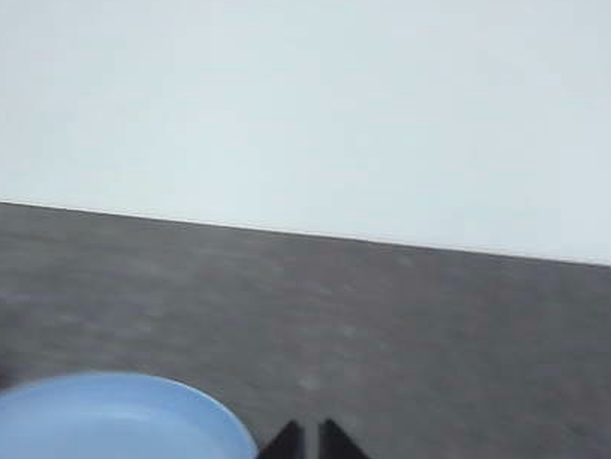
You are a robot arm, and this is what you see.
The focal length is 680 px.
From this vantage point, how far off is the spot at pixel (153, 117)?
76.0 cm.
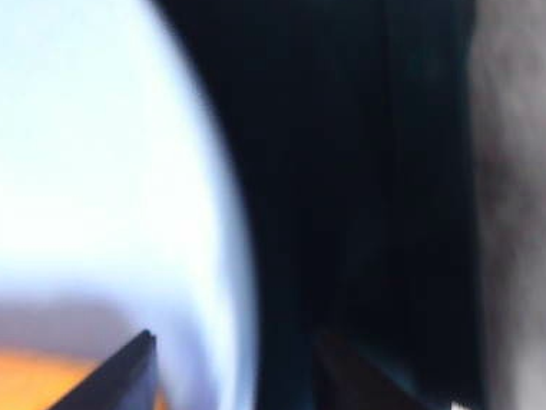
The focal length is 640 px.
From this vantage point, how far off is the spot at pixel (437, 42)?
11.8 cm.
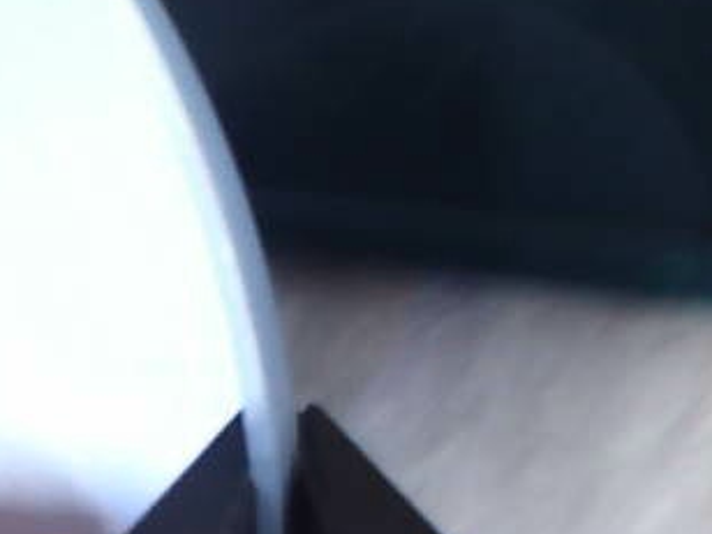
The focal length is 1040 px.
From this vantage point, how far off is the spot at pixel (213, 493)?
9.8 cm.
